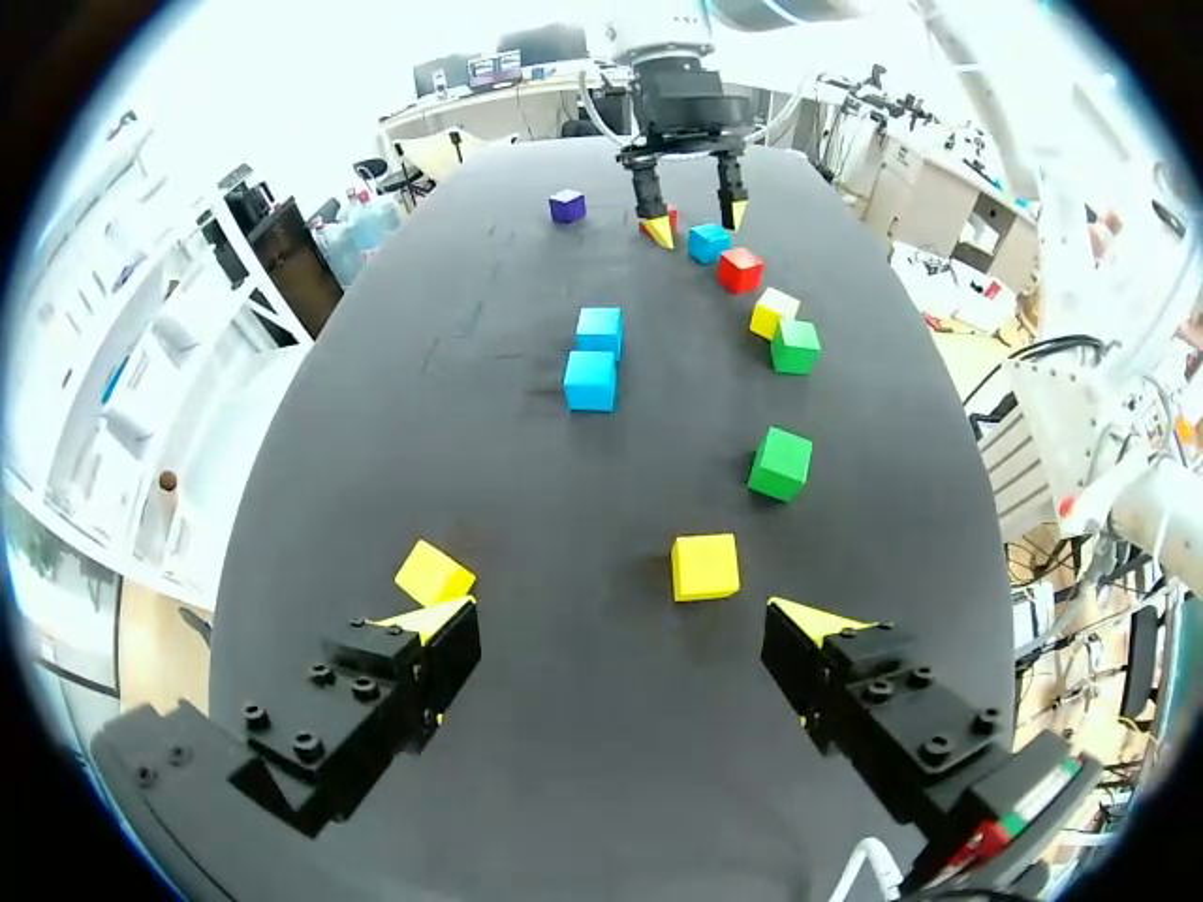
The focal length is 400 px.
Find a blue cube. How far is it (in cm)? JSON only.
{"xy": [591, 374], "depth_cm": 25.2}
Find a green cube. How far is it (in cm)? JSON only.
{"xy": [782, 455], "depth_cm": 22.0}
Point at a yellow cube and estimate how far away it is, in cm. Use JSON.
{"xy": [703, 559], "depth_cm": 19.4}
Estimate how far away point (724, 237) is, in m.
0.334
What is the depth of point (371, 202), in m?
1.390
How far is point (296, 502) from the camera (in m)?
0.244
